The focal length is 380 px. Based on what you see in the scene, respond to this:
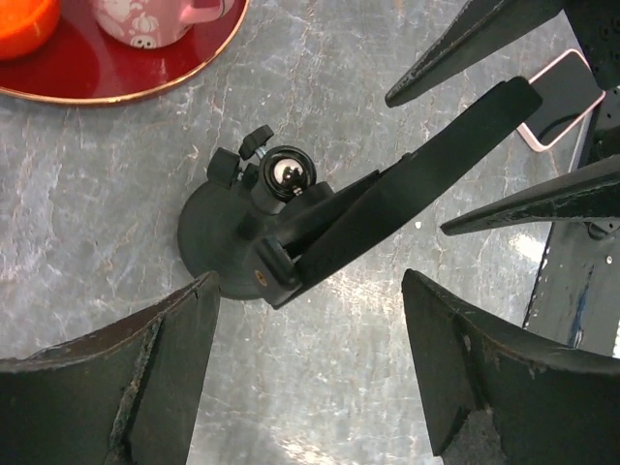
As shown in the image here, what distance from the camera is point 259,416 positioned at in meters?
0.31

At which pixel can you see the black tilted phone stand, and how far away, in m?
(320, 218), 0.149 m

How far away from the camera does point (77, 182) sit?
307 mm

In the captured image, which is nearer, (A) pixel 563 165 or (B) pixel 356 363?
(B) pixel 356 363

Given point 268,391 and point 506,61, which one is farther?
point 506,61

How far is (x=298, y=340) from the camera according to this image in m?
0.33

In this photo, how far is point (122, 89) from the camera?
322mm

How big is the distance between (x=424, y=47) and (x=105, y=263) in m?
0.40

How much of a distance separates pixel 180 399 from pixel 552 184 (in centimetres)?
14.1

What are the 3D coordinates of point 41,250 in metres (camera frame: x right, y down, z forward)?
(-0.212, 0.013, 0.291)

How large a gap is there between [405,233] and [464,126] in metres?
0.28

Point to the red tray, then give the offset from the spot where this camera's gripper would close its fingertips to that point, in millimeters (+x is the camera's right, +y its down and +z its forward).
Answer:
(116, 87), offset (-168, -143, 172)

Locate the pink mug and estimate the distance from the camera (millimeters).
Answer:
[145, 18], 298 millimeters

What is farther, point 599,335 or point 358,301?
point 599,335

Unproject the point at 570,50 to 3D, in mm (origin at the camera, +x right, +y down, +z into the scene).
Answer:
(323, -232, 476)

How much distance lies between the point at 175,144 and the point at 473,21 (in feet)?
0.89

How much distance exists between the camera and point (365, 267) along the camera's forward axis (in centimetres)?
36.0

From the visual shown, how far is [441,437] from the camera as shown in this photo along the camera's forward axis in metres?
0.10

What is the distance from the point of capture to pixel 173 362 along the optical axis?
10.1 centimetres

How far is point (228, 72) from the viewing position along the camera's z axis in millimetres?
360
